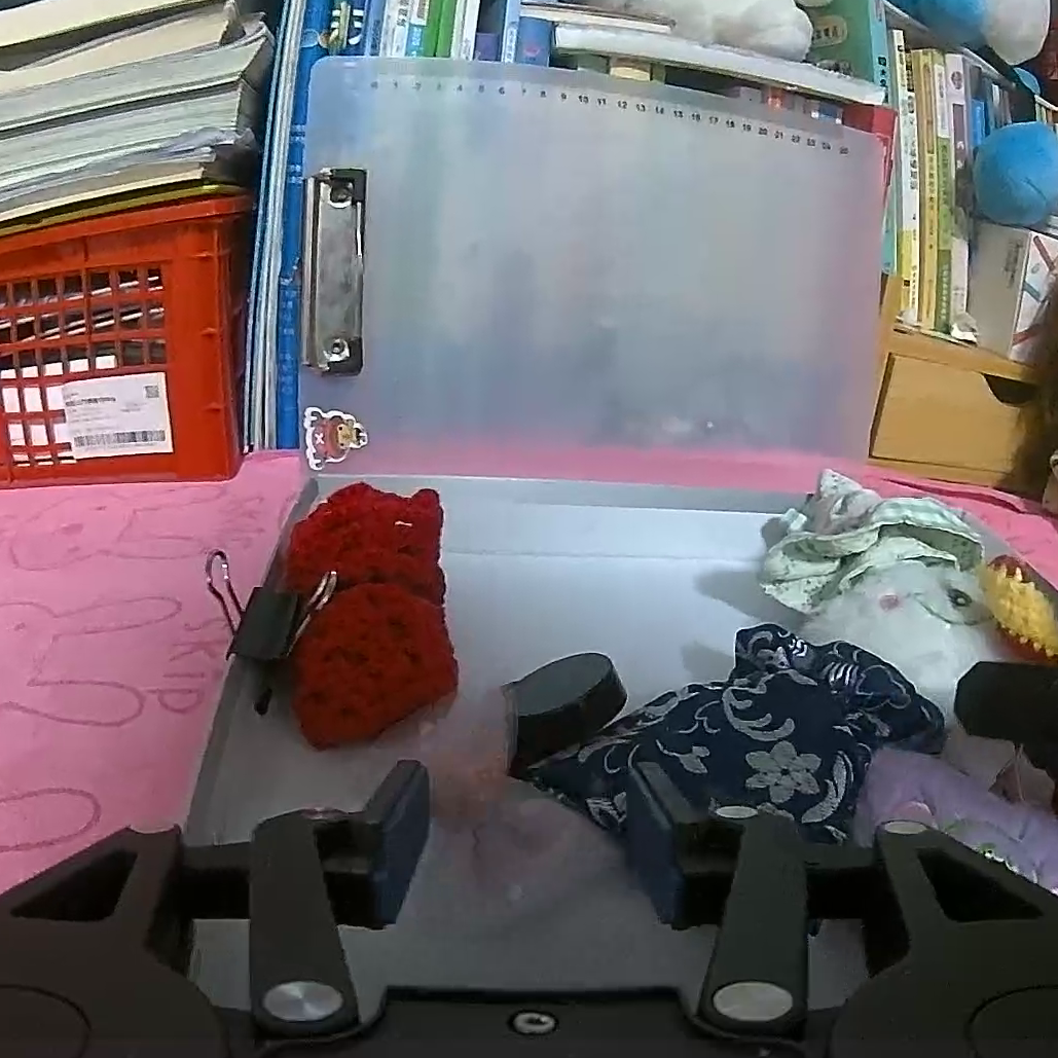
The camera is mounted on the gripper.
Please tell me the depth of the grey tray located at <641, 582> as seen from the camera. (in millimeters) about 297mm
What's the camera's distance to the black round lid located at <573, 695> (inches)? about 8.0in
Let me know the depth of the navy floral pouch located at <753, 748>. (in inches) about 7.0in
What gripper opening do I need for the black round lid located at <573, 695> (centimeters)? about 3.4cm
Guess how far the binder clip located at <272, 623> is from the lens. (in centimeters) about 20.3cm
